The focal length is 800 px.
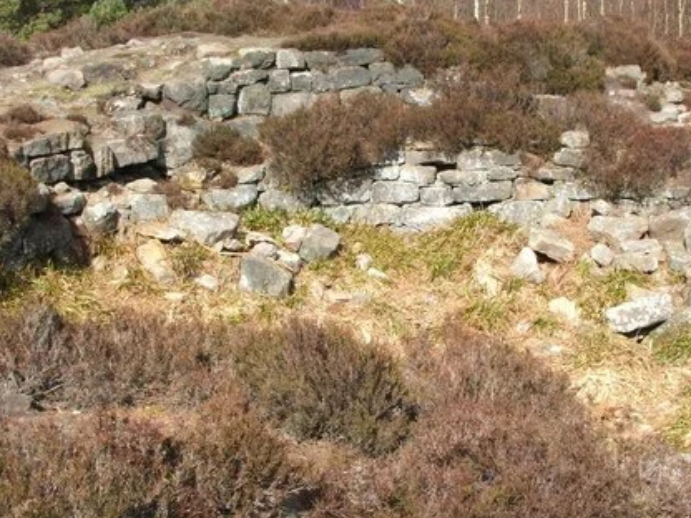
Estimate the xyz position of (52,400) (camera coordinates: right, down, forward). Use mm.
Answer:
(-1640, 800, 4648)

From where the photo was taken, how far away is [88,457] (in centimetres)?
335

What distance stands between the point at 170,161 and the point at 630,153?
201 inches

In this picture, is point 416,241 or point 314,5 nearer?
point 416,241

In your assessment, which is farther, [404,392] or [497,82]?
[497,82]

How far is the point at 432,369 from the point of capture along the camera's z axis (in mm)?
5236

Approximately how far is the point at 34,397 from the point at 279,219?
429 cm

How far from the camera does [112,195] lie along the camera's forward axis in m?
8.24

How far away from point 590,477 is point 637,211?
18.9 ft

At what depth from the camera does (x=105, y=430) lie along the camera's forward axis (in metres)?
3.63

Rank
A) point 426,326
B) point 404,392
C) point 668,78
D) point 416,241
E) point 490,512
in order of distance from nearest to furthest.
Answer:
point 490,512 → point 404,392 → point 426,326 → point 416,241 → point 668,78

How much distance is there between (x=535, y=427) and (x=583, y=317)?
11.0ft

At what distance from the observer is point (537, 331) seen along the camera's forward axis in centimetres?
709

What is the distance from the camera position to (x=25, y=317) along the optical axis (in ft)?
17.5

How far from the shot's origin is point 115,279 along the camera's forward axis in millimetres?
7454

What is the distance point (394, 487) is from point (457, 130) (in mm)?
5920

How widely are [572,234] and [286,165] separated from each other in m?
3.17

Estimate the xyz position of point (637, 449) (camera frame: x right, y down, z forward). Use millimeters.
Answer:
(1567, 1024, 4193)

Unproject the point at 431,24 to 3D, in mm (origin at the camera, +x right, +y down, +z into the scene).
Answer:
(1130, -3092, 10502)

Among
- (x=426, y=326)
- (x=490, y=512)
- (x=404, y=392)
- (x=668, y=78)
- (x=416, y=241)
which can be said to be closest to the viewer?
(x=490, y=512)

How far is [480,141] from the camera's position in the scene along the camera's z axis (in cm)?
903

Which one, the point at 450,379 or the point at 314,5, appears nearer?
the point at 450,379

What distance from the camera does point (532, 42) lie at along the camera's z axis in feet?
34.5
